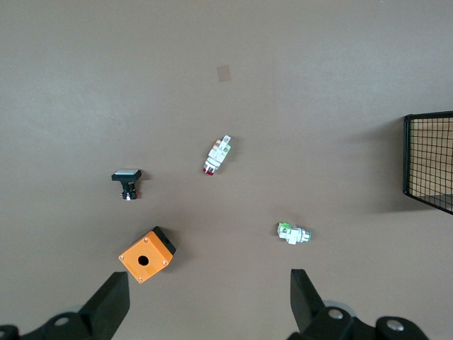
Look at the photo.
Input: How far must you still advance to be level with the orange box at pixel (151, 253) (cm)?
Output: 35.9 centimeters
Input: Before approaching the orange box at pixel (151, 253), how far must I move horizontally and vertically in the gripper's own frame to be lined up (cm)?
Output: 14.0 centimeters to the left, 12.6 centimeters down
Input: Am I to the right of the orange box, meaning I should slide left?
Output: Yes
